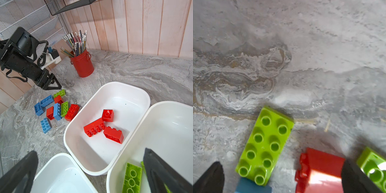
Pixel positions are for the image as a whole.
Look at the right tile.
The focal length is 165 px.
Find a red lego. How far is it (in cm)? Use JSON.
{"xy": [321, 181], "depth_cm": 12.9}
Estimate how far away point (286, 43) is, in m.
0.149
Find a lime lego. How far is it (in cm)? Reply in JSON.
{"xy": [265, 145], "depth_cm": 14.9}
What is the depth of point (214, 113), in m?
0.159
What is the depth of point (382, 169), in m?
0.144
